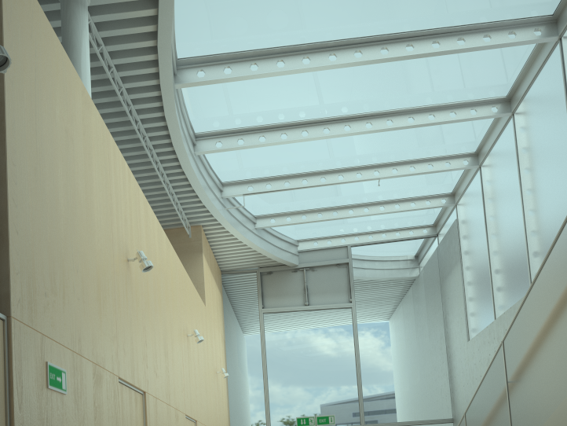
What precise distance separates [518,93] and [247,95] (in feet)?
12.1

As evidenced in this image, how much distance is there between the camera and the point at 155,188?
10375 millimetres

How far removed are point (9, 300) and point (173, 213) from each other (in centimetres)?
783

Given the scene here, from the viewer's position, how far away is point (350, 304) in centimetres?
1430

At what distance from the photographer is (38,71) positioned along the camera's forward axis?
444 cm

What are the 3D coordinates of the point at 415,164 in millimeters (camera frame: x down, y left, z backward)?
(-761, -2205, -11723)

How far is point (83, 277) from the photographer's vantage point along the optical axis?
4696 mm

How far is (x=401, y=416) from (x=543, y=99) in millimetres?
7097

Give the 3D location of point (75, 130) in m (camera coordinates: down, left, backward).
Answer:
(-0.53, 1.43, -5.04)

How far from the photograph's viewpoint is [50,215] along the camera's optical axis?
166 inches

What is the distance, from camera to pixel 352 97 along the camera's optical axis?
9.60 m

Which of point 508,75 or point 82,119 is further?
point 508,75

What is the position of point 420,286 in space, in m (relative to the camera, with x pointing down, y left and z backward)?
(1.53, -2.95, -14.46)

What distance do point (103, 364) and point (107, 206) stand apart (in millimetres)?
1368

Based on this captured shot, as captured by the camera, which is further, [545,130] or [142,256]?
[545,130]

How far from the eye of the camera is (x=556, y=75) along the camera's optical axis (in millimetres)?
8573

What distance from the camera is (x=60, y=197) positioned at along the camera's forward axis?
448 cm

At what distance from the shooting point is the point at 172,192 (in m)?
10.4

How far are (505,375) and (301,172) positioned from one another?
6718 mm

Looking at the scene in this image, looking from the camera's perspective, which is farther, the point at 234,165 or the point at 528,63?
the point at 234,165

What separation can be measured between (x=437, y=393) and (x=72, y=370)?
10812 mm

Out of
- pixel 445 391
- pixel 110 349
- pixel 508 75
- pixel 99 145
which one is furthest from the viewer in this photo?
pixel 445 391

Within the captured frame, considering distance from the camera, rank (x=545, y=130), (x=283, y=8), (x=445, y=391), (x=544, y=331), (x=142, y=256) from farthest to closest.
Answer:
(x=445, y=391), (x=545, y=130), (x=283, y=8), (x=142, y=256), (x=544, y=331)
